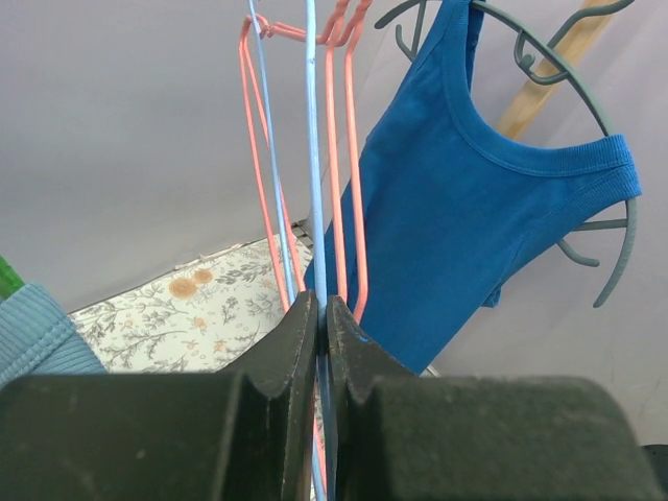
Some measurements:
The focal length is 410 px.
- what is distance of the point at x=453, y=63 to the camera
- 40 cm
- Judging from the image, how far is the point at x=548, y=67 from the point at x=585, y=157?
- 9 cm
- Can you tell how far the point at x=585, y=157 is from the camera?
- 32 cm
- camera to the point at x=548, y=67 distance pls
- 35 cm
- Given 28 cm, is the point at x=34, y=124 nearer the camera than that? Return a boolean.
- False
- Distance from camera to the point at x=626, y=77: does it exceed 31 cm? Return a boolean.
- True
